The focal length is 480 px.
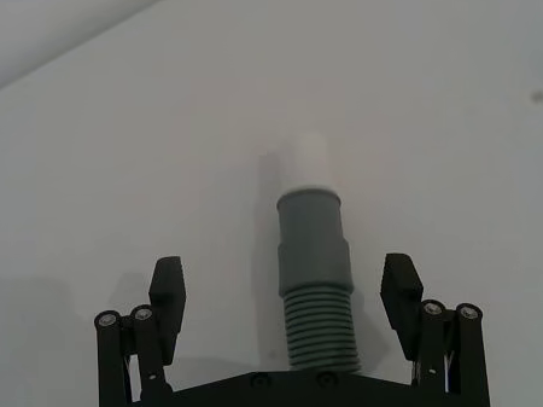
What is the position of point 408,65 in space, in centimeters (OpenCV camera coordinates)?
(7.2, -7.2, 25.2)

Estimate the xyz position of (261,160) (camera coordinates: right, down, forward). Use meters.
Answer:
(-0.005, -0.022, 0.240)

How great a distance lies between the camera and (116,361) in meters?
0.133

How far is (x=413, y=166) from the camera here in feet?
0.728

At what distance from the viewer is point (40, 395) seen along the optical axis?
200 mm

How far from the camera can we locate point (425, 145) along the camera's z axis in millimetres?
227

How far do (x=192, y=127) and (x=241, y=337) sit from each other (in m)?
0.115

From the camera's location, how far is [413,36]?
0.261m

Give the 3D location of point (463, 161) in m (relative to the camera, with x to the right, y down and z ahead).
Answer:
(0.089, -0.019, 0.220)

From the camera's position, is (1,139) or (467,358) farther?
(1,139)

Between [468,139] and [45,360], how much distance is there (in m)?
0.219

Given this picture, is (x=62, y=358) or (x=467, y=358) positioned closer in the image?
(x=467, y=358)

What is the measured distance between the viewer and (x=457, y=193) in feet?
0.695

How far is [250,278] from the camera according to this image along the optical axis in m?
0.213

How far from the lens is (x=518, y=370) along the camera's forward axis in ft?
0.580

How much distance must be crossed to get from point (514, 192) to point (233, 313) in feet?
0.443

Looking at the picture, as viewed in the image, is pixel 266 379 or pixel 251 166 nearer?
pixel 266 379

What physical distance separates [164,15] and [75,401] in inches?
8.70

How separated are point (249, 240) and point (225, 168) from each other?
0.041 metres

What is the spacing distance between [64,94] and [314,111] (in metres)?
0.143

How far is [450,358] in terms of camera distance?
0.456ft
